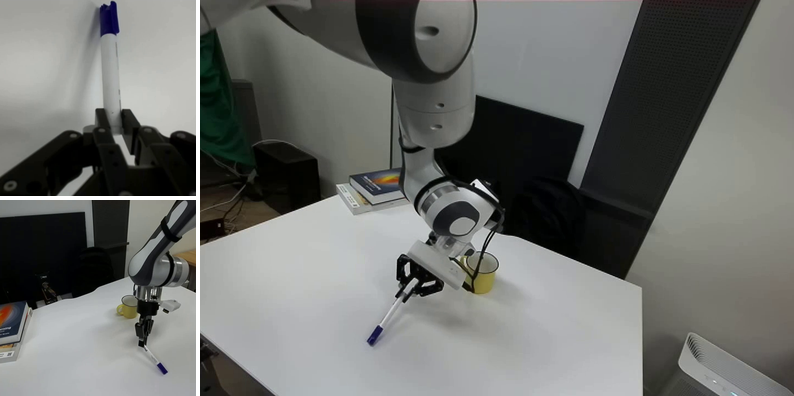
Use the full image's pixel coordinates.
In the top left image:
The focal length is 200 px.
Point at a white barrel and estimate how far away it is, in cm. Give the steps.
Position in the image: (110, 67)
Edges: (108, 33), (113, 134)
Span in the image = √((113 − 108)² + (134 − 33)²) = 101 px
Actual span ≈ 9.0 cm
Distance from the camera = focal length × actual span / span in the image = 200 × 9.0 / 101 = 17.8 cm
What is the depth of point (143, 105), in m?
0.242
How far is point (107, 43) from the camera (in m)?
0.181
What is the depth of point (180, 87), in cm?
27.3
